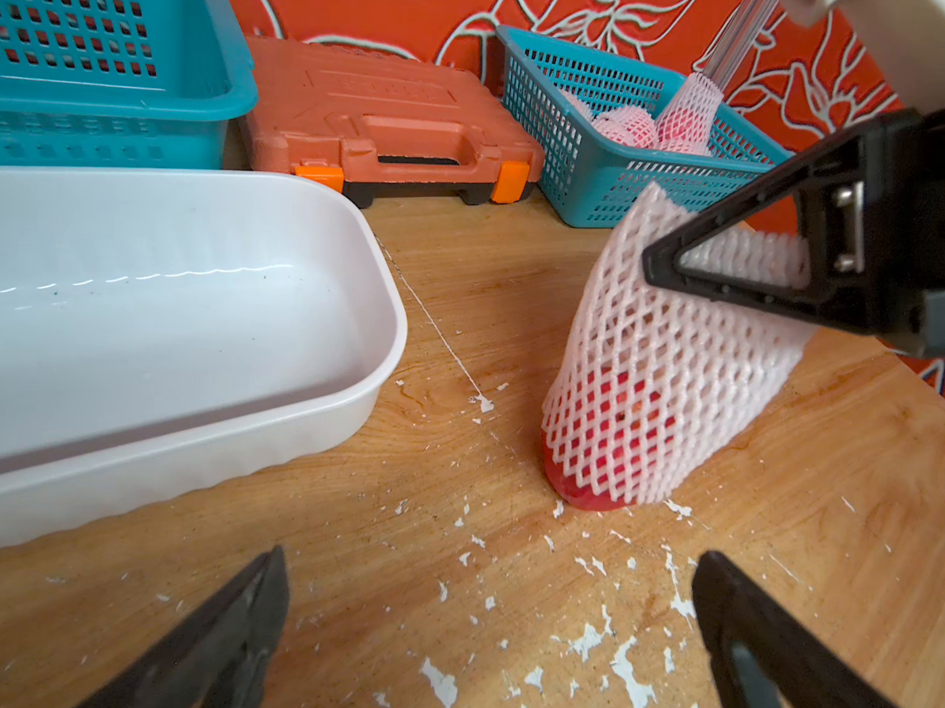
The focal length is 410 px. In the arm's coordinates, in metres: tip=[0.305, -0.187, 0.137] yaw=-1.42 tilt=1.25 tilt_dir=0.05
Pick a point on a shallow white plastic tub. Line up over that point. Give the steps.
Shallow white plastic tub: pixel (154, 327)
Spot straight below the gripper: (413, 661)
Offset right in the image ~ -0.168 m
Offset up in the image ~ 0.138 m
Image right, in the arm's axes = (cos(yaw), sin(yaw)) = (cos(-1.42), sin(-1.42)) = (0.150, -0.989)
Image up, in the arm's axes = (-sin(yaw), cos(yaw)) = (0.989, 0.150)
Move = offset right * image right + offset up * image up = -0.168 * (0.150, -0.989) + 0.138 * (0.989, 0.150) = (0.111, 0.187) m
Target = tip + move = (0.305, -0.187) + (0.111, 0.187) = (0.416, 0.000) m
Length of the move = sqrt(0.111**2 + 0.187**2) = 0.217 m
Lined up before the move (within 0.02 m)? 0.217 >= 0.02, so no
